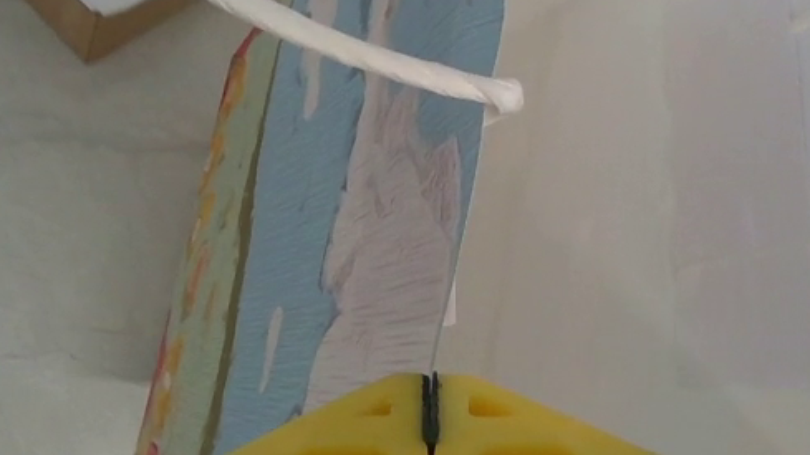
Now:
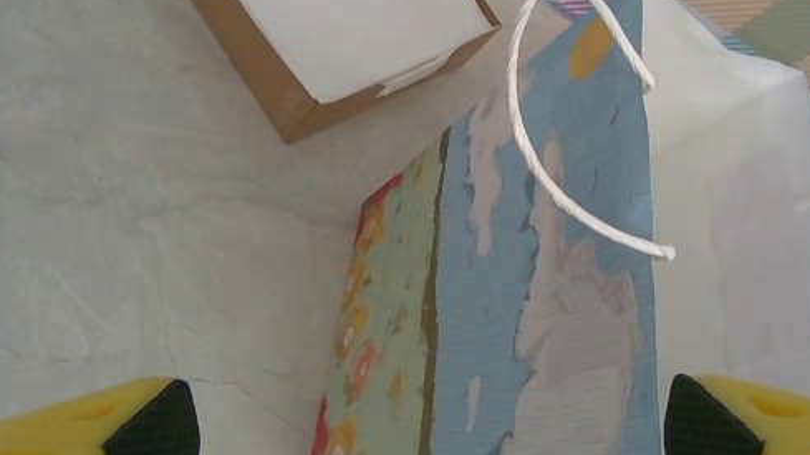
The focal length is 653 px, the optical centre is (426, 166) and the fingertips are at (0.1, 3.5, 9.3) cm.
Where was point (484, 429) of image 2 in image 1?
[275, 394]
